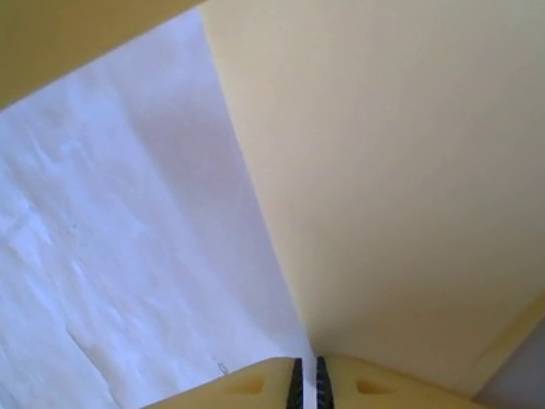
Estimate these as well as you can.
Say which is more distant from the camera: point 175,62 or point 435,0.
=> point 175,62
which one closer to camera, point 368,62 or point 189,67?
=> point 368,62
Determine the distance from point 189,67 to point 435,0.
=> 4.4 cm
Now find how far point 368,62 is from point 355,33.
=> 0.4 cm
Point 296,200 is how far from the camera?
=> 8.6 cm
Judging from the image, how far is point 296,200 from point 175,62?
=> 3.1 cm
